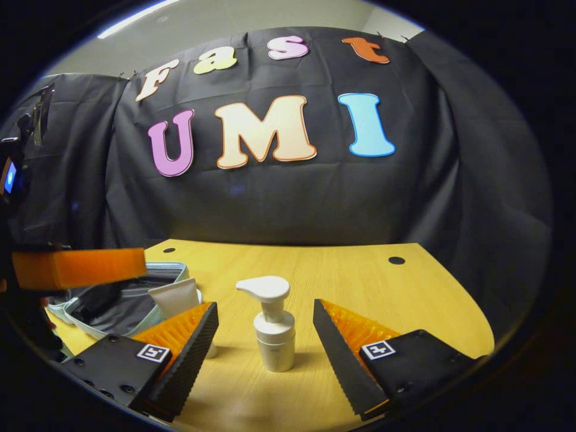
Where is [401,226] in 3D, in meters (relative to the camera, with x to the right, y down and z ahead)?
(0.457, 0.043, 0.677)

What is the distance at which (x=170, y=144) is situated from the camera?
68.9 centimetres

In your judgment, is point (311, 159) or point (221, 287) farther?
point (311, 159)

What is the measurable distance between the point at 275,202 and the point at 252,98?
0.51 meters

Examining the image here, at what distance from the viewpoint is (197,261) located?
614 millimetres

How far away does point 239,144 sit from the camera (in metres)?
0.67

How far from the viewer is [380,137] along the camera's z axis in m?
0.61

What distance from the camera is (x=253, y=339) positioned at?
28.6 centimetres

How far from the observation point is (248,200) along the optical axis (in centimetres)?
72.0

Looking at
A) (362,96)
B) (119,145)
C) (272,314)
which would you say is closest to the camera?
(272,314)

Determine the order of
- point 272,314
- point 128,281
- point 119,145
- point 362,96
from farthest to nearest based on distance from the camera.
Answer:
point 119,145, point 362,96, point 128,281, point 272,314

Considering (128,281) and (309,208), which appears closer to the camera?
(128,281)

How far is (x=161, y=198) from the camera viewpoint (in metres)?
0.75

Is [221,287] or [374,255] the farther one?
[374,255]

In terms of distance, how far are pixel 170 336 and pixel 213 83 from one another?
1001mm

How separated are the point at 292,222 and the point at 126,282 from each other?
626 millimetres

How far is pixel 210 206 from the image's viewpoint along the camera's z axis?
2.445ft

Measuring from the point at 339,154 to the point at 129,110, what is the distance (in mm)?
1209

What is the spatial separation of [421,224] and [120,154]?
61.56 inches

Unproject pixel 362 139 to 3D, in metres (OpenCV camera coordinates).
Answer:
(0.281, -0.319, 0.624)

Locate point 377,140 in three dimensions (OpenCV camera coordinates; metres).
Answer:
(0.342, -0.322, 0.617)

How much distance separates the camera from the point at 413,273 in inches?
18.06

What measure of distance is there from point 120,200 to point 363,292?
1.23 m
